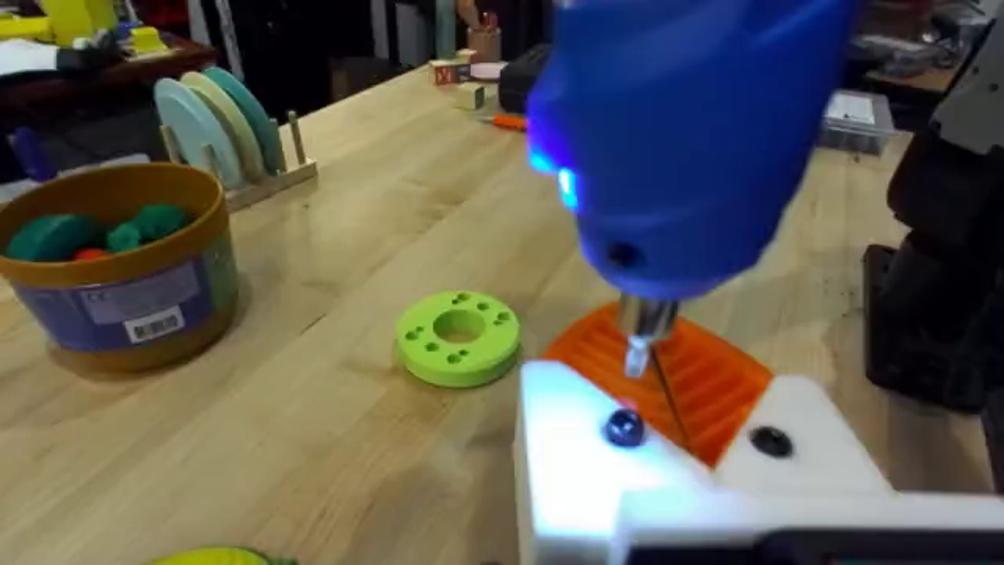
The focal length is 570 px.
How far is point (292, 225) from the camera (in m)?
0.564
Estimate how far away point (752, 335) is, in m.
0.443
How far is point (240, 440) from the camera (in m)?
0.352
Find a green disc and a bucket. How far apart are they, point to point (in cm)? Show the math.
Green disc: at (458, 327), depth: about 43.0 cm
Bucket: at (130, 308), depth: about 35.6 cm
Gap across the image: about 20.0 cm
Depth gap = 43.0 - 35.6 = 7.4 cm
Straight-line distance = sqrt(gap across the image^2 + depth gap^2) = sqrt(20.0^2 + 7.4^2) = 21.3 cm
